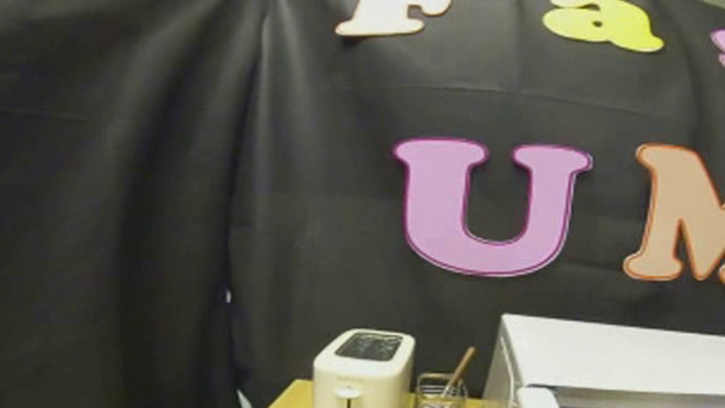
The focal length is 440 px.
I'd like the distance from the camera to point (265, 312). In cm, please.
Around 78.3 cm.
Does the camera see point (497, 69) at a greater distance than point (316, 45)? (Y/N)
N.
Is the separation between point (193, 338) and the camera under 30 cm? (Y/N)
N.
